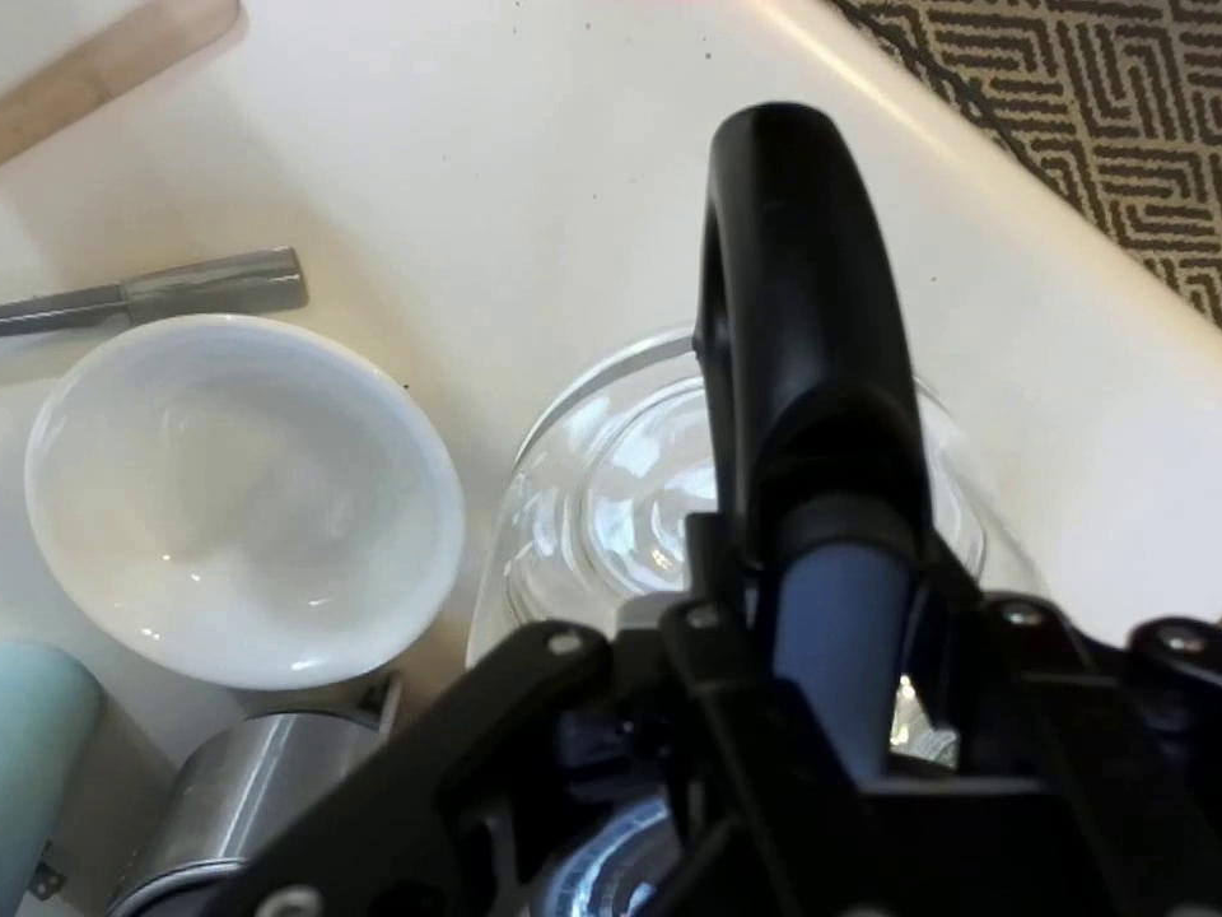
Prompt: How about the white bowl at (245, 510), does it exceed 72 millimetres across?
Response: yes

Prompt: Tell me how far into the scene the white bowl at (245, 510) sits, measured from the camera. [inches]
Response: approx. 13.3 inches

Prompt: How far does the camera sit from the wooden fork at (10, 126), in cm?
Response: approx. 28.0 centimetres

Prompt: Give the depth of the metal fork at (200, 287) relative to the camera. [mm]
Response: approx. 302 millimetres

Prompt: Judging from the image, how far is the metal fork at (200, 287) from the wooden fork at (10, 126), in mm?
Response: approx. 68 millimetres

